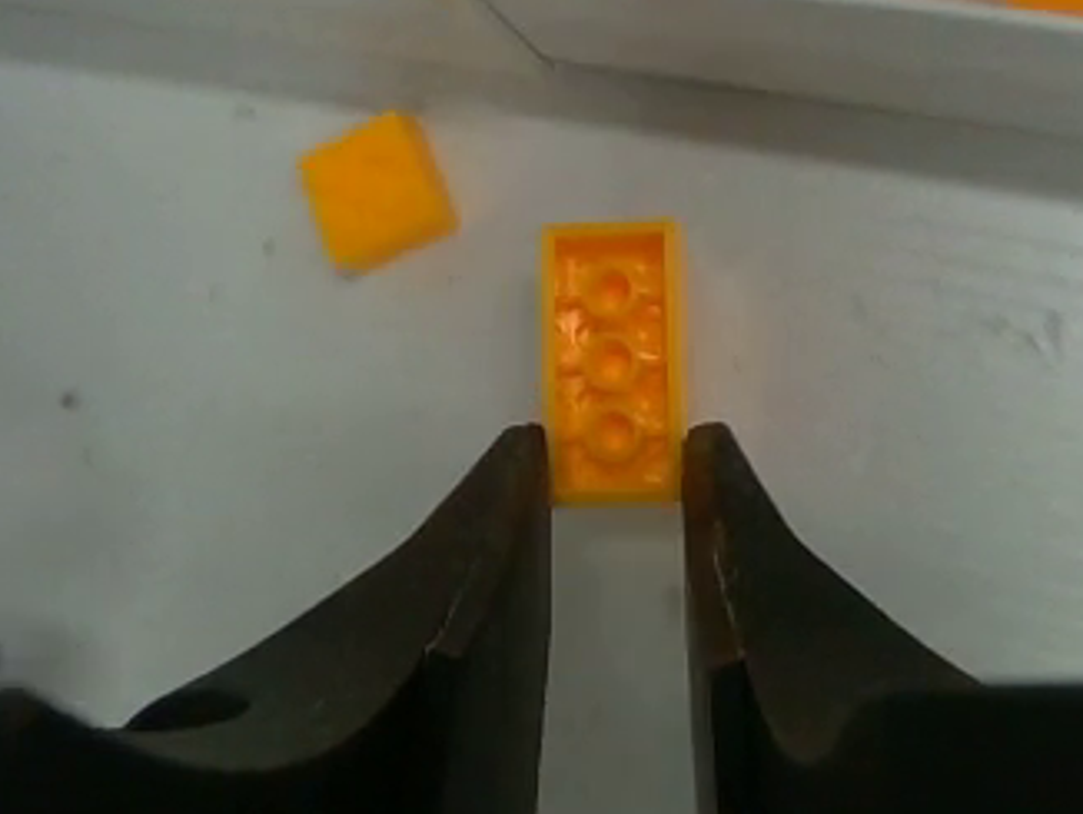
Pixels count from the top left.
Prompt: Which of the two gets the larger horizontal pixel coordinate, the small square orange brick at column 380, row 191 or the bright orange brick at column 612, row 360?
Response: the bright orange brick

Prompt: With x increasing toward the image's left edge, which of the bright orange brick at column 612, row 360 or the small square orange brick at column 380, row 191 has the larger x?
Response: the small square orange brick

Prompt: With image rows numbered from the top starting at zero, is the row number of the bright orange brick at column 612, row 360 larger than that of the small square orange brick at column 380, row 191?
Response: yes

